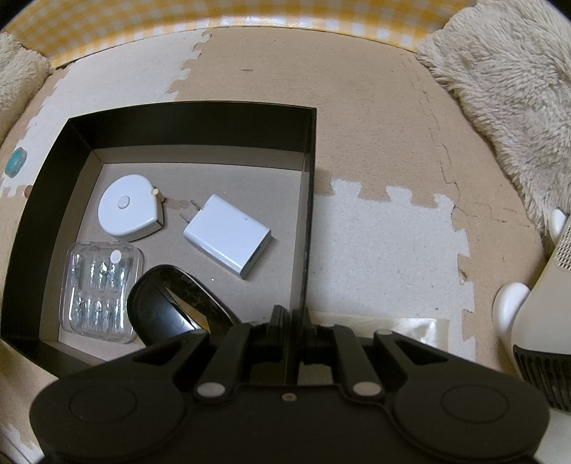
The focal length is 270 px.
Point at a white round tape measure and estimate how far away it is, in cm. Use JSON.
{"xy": [130, 211], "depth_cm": 16.6}
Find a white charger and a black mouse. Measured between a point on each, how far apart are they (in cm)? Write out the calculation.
White charger: at (228, 236), depth ≈ 15.9 cm
Black mouse: at (175, 307), depth ≈ 13.7 cm
Gap in the image plane ≈ 4.9 cm
Depth gap = 15.9 − 13.7 = 2.2 cm
Distance = √(gap in the image plane² + depth gap²) = √(4.9² + 2.2²) = 5.4 cm
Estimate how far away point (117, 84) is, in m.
0.24
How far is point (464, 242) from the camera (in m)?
0.20
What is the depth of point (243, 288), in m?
0.17
